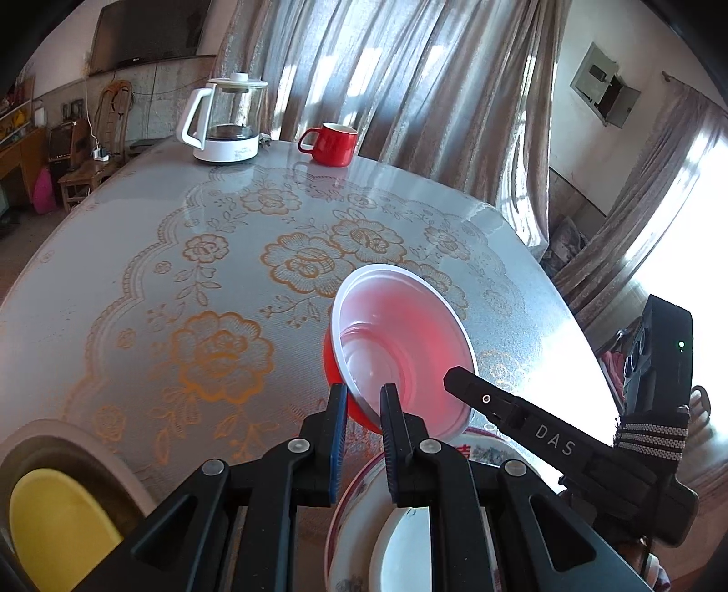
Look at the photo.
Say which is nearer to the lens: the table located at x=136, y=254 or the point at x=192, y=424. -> When the table located at x=136, y=254 and the point at x=192, y=424 are compared by distance to the camera, the closer is the point at x=192, y=424.
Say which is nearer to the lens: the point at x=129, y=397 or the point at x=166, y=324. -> When the point at x=129, y=397 and the point at x=166, y=324 are compared by distance to the camera, the closer is the point at x=129, y=397.
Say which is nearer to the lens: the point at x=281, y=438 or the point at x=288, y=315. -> When the point at x=281, y=438 and the point at x=288, y=315 are compared by distance to the camera, the closer is the point at x=281, y=438.
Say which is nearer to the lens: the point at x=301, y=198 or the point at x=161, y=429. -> When the point at x=301, y=198 and the point at x=161, y=429 are compared by distance to the camera, the closer is the point at x=161, y=429.
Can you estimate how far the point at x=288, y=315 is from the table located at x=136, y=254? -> The segment joining the table located at x=136, y=254 and the point at x=288, y=315 has a length of 20.1 cm.
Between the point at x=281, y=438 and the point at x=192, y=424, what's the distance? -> The vector from the point at x=281, y=438 to the point at x=192, y=424 has a length of 6.8 cm.
